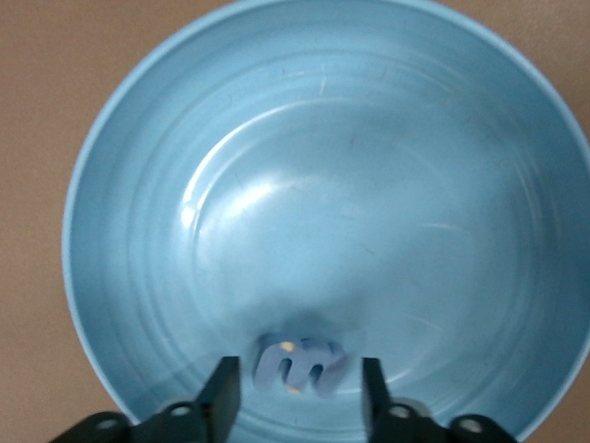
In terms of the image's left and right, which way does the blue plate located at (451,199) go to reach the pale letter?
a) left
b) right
a
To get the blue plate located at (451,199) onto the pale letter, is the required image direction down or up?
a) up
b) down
b
